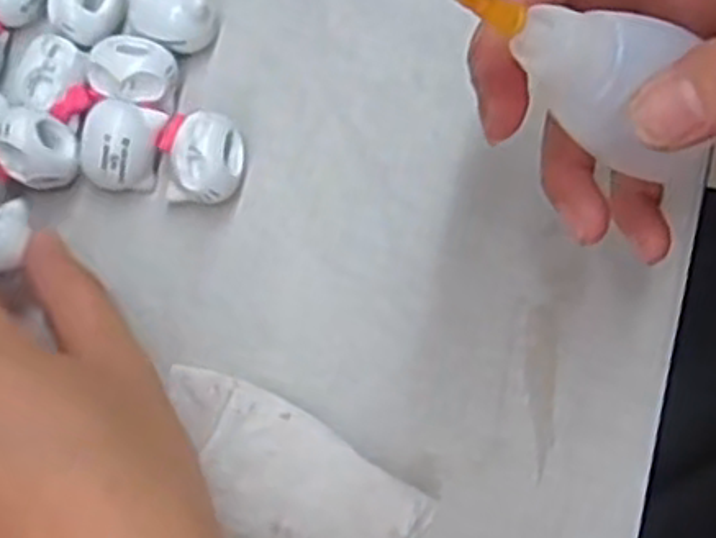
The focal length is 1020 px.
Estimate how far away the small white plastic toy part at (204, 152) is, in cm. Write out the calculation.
Opposite edges: (205, 111), (205, 205)
True size ≈ 2.7 cm
Apparent size = 205 − 111 = 94 px
Depth = focal length × true size ÷ apparent size = 1020 × 2.7 ÷ 94 = 29.3 cm
